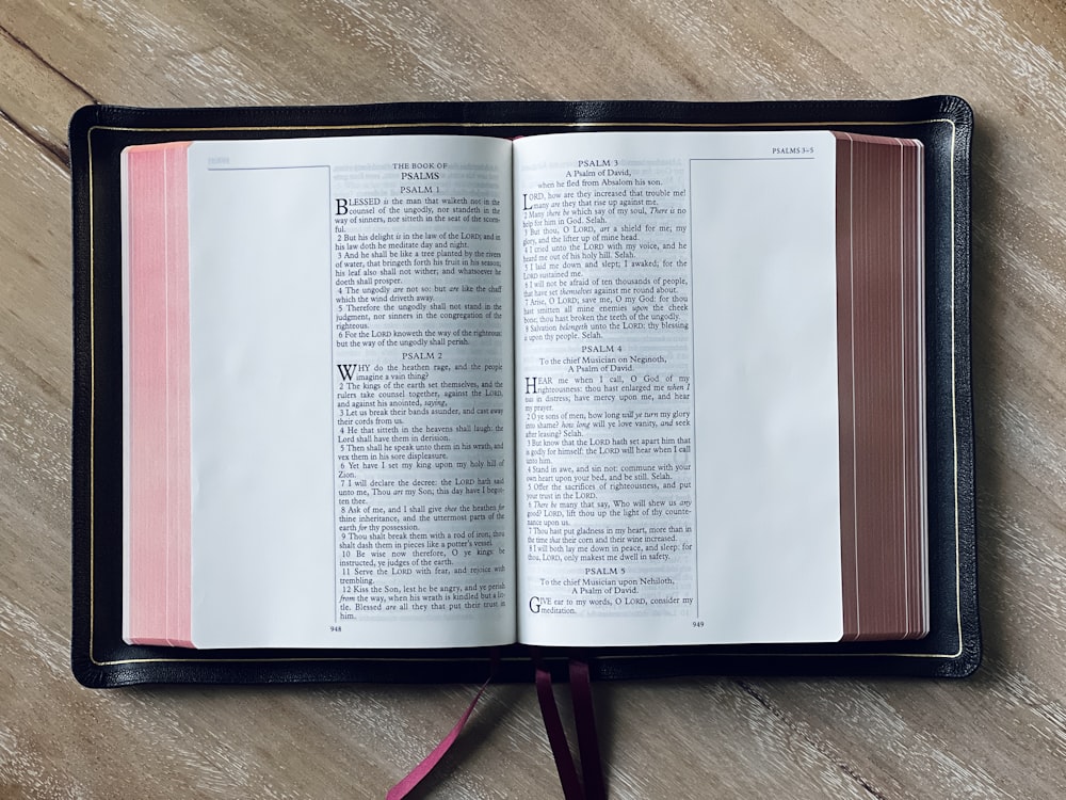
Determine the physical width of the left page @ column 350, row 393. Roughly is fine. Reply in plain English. Probably around 6in.
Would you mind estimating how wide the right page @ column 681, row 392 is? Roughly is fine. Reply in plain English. Best guess: 6in.
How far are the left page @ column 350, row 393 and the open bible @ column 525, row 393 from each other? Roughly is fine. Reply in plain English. Just about 3in.
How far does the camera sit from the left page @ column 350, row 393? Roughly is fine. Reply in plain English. Estimated at 18in.
